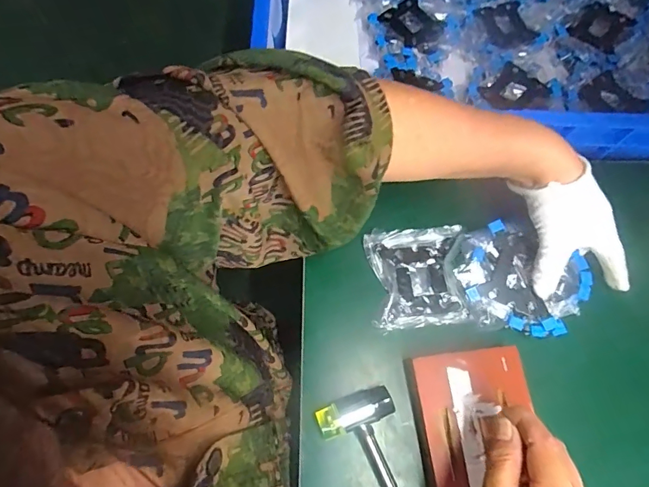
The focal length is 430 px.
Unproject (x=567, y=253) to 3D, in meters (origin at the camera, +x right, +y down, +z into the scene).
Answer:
(0.229, 0.009, 0.419)

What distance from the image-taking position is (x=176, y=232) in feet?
0.93

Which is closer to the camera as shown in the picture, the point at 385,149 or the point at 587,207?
the point at 385,149

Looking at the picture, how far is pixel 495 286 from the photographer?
17.37 inches

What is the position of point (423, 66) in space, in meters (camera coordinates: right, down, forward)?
(0.131, -0.238, 0.585)

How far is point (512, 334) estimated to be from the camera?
1.509 ft

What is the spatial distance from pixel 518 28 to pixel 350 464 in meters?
0.61

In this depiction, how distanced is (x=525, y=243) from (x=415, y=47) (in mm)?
315

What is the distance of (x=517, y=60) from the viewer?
588mm

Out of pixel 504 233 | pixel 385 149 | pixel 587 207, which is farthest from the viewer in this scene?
pixel 504 233

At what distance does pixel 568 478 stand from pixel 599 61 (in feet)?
1.77

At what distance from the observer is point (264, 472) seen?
32.5 centimetres

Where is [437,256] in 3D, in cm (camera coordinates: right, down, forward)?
(12.1, 1.4, 47.1)

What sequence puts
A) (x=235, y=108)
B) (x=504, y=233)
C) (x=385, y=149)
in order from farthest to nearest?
(x=504, y=233)
(x=385, y=149)
(x=235, y=108)

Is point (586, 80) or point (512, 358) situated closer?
point (512, 358)

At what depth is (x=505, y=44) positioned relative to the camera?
59.7 cm

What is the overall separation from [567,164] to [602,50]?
336 mm

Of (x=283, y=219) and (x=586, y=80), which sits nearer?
(x=283, y=219)

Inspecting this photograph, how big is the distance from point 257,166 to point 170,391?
16.0cm

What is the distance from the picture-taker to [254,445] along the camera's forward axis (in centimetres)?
32.5

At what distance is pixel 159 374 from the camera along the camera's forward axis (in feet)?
0.83

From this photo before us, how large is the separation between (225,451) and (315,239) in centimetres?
19.4

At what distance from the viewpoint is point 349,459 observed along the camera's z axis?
1.352ft
